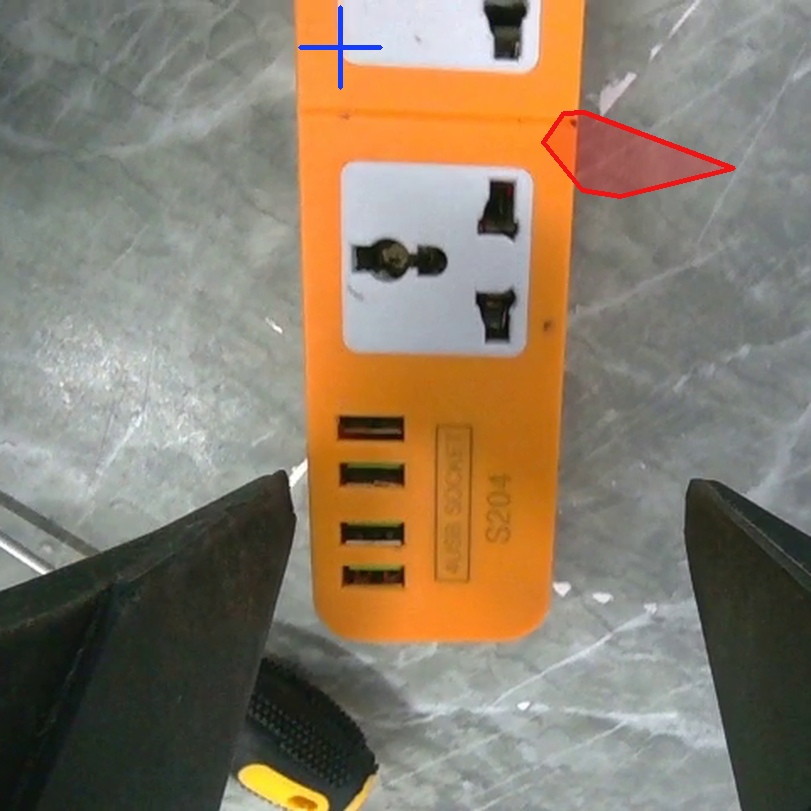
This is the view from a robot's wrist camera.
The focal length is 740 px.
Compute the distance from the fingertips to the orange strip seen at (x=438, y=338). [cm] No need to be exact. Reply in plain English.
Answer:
Straight-line range from the fingertips to the orange strip seen at (x=438, y=338): 3 centimeters.
